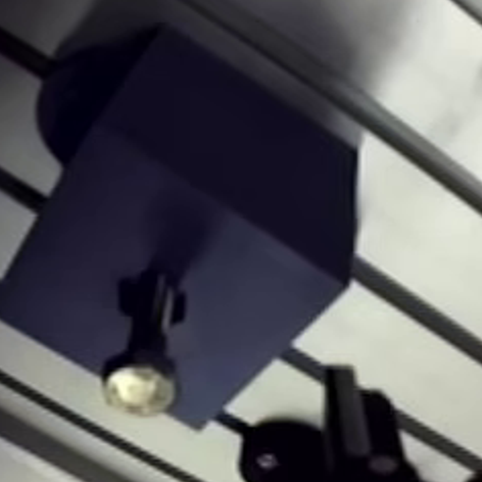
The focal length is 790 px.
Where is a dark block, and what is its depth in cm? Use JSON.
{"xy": [205, 190], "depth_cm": 18.3}
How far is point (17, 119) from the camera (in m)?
0.25
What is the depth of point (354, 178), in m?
0.23
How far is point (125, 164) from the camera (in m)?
0.18
